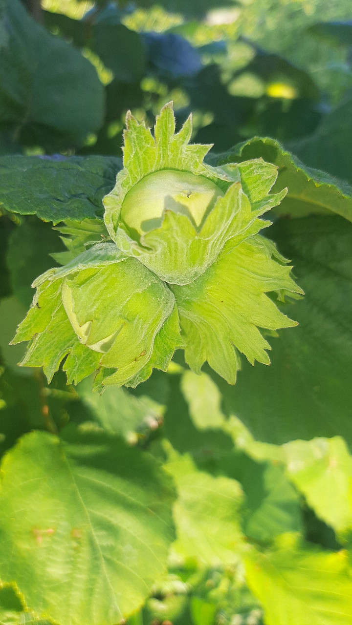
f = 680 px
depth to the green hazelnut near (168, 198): 10.7 cm.
